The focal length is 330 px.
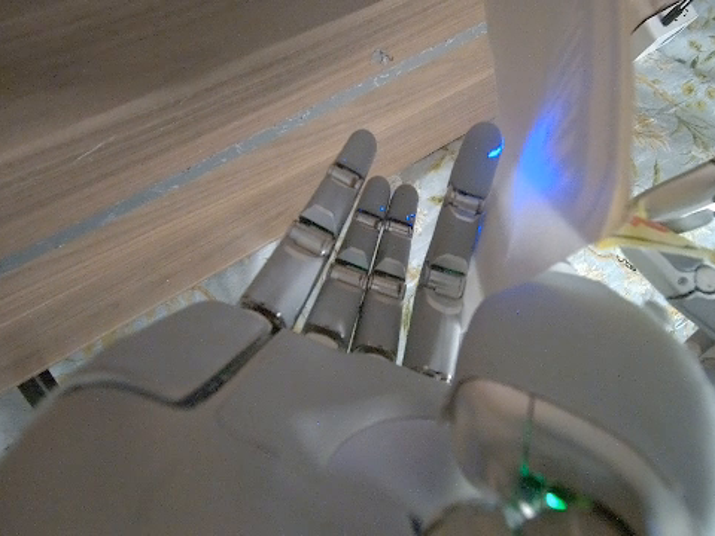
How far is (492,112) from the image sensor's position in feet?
1.964

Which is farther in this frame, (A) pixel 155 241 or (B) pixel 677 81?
(B) pixel 677 81

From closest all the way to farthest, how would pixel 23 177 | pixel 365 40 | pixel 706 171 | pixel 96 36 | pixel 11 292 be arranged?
1. pixel 706 171
2. pixel 96 36
3. pixel 23 177
4. pixel 365 40
5. pixel 11 292

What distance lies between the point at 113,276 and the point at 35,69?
0.246m

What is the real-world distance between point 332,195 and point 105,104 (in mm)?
176

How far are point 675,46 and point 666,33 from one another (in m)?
0.083

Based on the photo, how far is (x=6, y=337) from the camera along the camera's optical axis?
377 mm

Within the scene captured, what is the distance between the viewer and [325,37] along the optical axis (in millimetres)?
253

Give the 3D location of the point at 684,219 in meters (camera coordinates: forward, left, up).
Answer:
(0.104, -0.116, 0.016)

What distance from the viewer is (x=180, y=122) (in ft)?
0.835

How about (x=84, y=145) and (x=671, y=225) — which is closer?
(x=671, y=225)

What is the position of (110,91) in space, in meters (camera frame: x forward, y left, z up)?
(0.210, 0.137, 0.092)

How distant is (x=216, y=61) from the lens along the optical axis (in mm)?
226

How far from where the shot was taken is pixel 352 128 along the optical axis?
38.2 cm

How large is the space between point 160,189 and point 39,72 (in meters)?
0.124

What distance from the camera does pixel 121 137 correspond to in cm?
23.9

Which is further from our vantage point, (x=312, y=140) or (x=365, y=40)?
(x=312, y=140)

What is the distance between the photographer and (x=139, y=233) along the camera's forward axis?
13.46 inches

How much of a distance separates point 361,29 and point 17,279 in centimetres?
33.6

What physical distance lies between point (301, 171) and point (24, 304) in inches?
11.13

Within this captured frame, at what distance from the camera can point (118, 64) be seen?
199mm

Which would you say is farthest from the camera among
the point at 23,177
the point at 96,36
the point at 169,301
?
the point at 169,301

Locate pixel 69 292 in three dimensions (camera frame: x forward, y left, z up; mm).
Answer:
(366, 282, -24)
